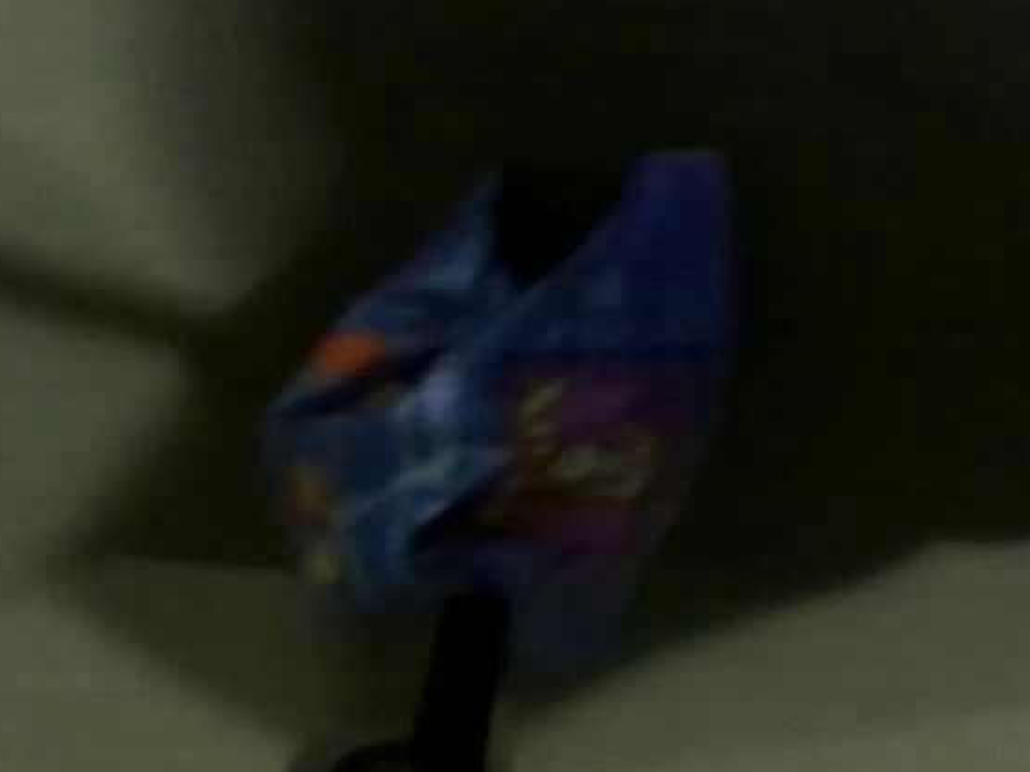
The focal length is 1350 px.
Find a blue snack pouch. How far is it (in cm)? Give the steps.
Pixel: (494, 415)
Edge pixels: (358, 300), (703, 458)
Size in pixels = sqrt((703 - 358)^2 + (458 - 300)^2) = 379 px
Real size ≈ 4.3 cm
Depth = focal length * real size / size in pixels = 1350 * 4.3 / 379 = 15.3 cm
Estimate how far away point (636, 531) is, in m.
0.160
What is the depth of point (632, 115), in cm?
15.5
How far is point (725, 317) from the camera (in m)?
0.151
